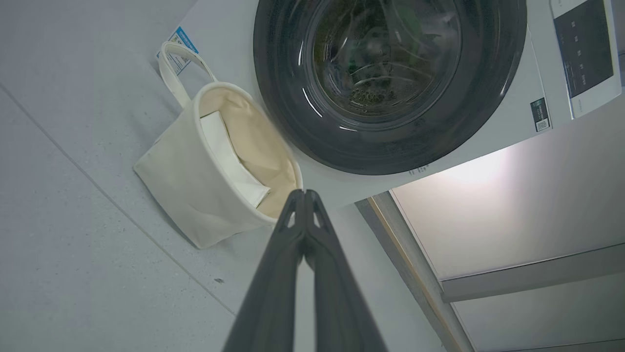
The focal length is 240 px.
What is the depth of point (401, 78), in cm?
49.6
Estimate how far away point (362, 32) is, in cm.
47.8
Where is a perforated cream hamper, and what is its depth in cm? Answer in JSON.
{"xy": [178, 170], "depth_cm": 41.3}
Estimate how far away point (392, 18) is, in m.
0.451
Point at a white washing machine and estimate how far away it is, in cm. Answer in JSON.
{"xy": [333, 70], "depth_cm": 52.3}
